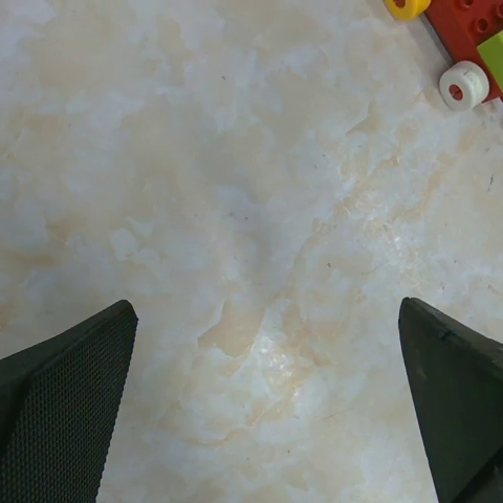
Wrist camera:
Q: Project the fingertip-to-toy near 467,21 vector onto the approach axis: how long is it?
A: 7.1 inches.
Q: How far must I translate sideways so my jaws align with the toy near 467,21?
A: 4.4 inches to the right.
